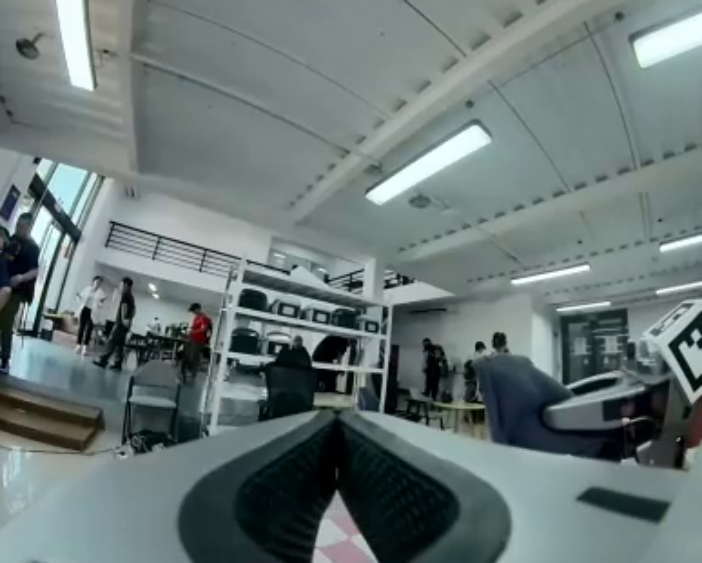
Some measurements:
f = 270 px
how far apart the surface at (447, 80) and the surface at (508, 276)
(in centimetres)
About 417.4 cm apart.
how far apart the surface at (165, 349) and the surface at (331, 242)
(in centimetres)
About 476.9 cm apart.
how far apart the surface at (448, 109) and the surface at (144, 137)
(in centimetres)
About 277.4 cm apart.
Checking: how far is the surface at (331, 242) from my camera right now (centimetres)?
387.6 cm.
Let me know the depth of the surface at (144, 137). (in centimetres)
It's roughly 207.5 cm from the lens.
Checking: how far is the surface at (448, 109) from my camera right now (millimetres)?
1780 mm or so.
